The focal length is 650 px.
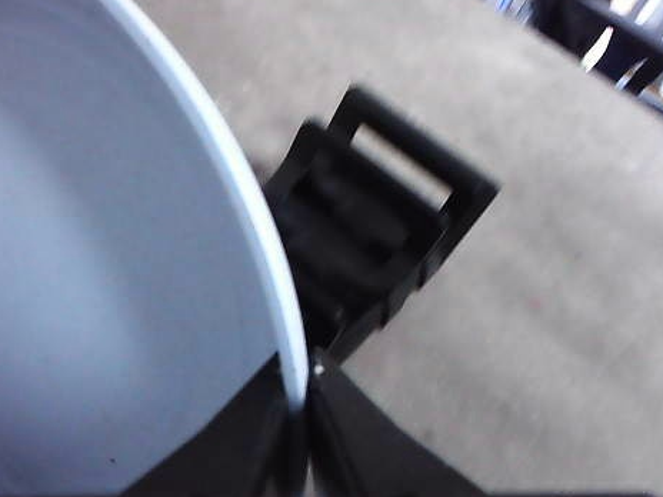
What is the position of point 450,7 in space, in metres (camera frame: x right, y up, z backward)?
(0.145, 0.294, -0.799)

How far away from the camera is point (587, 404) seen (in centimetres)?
42.2

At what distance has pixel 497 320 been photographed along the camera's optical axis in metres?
0.446

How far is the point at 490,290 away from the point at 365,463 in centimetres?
39.3

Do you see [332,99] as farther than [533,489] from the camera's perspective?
Yes

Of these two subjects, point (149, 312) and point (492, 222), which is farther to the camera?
point (492, 222)

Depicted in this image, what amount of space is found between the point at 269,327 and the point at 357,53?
542 millimetres

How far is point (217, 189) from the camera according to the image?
12.9 cm

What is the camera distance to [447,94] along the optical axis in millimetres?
642

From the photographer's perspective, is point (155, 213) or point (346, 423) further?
point (155, 213)

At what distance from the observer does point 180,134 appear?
13.0 centimetres

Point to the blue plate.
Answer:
(33, 213)

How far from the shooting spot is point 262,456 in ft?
0.296

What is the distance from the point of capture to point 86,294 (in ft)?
0.527

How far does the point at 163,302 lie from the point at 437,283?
0.319 meters

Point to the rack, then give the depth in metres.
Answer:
(382, 226), 0.414 metres

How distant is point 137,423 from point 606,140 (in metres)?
0.655

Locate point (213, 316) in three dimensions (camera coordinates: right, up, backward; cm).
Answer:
(-2.6, -1.5, -14.3)

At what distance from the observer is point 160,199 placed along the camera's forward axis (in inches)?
5.52
